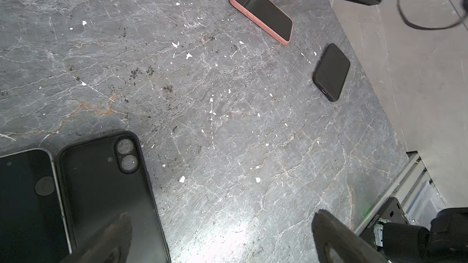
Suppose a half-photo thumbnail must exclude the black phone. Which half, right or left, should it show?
Right.
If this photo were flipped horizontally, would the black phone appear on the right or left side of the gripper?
Right.
